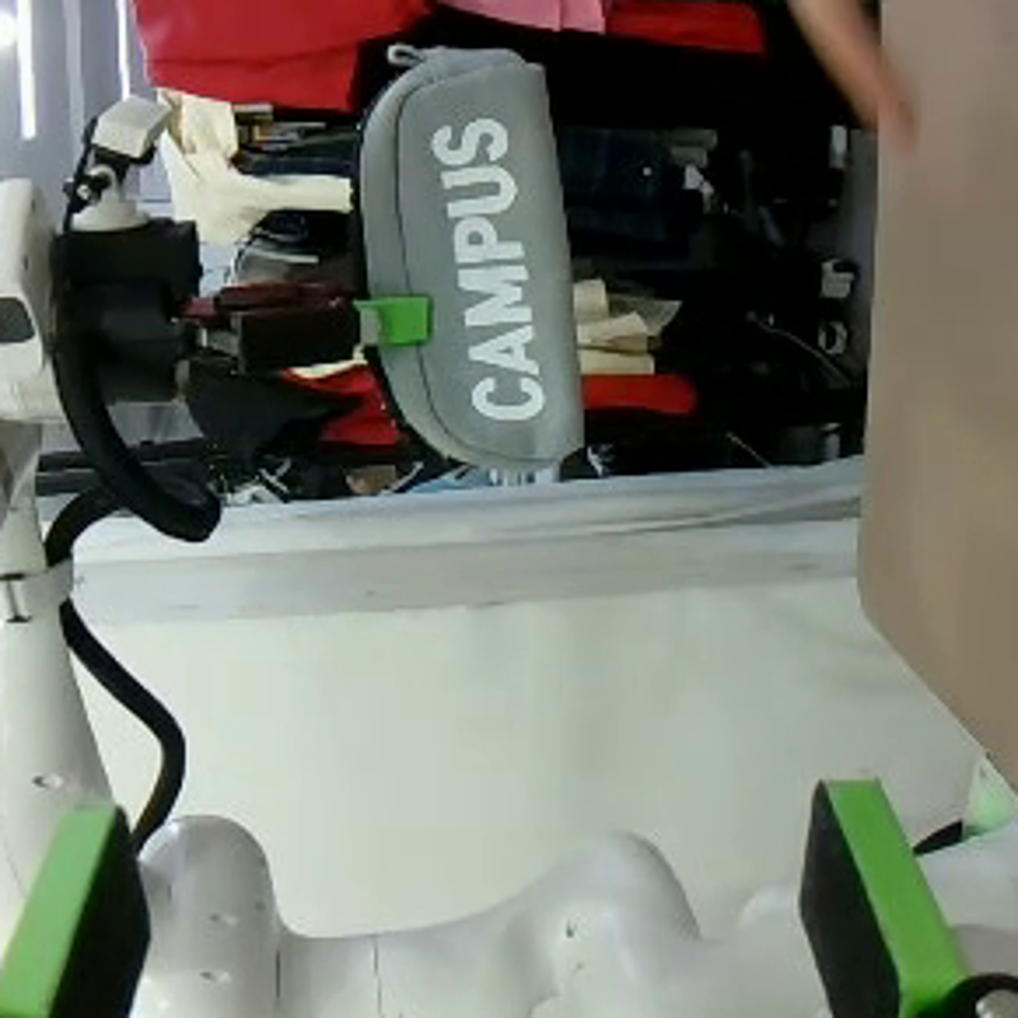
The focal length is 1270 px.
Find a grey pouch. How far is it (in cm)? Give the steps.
Position in the image: (463, 225)
Endpoints: (444, 52), (488, 466)
Apparent span = sqrt((488 - 444)**2 + (466 - 52)**2) = 416 px
Physical span ~ 20.2 cm
Depth = focal length * physical span / apparent span = 1270 * 20.2 / 416 = 61.7 cm
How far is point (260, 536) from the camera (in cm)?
222.5
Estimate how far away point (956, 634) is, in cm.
80.8
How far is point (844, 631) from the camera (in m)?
1.985
